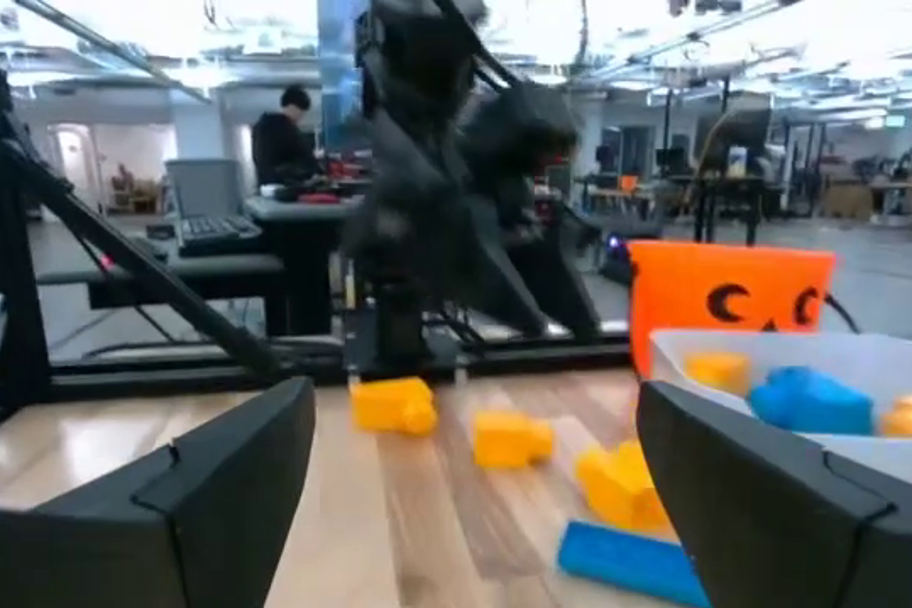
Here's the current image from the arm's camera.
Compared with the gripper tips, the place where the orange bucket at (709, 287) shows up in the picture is higher.
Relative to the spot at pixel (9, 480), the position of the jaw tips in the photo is higher.
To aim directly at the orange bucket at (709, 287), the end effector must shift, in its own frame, down.
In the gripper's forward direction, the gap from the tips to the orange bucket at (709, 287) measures 34 centimetres.
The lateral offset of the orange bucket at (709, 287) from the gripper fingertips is 22 centimetres to the right.
